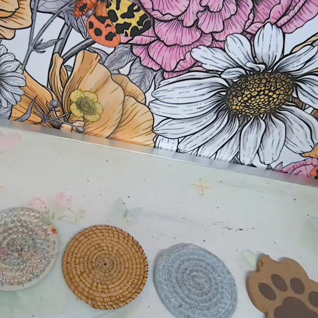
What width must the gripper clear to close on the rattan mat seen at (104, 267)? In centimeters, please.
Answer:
10.8 cm
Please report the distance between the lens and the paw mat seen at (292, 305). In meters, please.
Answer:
0.408 m
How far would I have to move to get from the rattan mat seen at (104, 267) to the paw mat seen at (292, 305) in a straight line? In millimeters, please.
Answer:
249 mm
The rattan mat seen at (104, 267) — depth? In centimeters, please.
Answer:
39.2 cm
